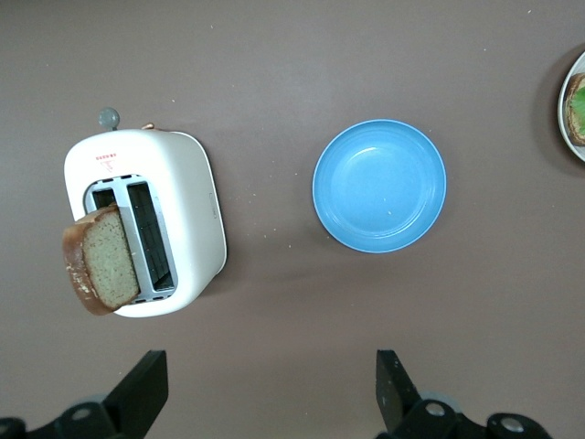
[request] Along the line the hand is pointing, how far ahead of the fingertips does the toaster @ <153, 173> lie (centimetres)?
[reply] Approximately 23.8cm.
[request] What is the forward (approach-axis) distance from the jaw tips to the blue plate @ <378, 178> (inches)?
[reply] Roughly 15.2in.
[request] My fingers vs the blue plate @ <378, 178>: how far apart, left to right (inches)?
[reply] Just about 5.4in right.
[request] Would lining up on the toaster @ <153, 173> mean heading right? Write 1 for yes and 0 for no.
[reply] 0
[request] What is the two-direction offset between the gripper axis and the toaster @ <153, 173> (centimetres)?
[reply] The gripper should go 14.9cm left and 9.7cm up.
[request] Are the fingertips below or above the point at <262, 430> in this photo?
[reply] In the photo, the fingertips are above the point at <262, 430>.
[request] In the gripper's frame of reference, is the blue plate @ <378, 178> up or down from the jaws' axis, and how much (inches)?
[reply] Move 3.8in up.
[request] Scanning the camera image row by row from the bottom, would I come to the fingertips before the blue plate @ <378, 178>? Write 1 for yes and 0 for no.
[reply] 1.
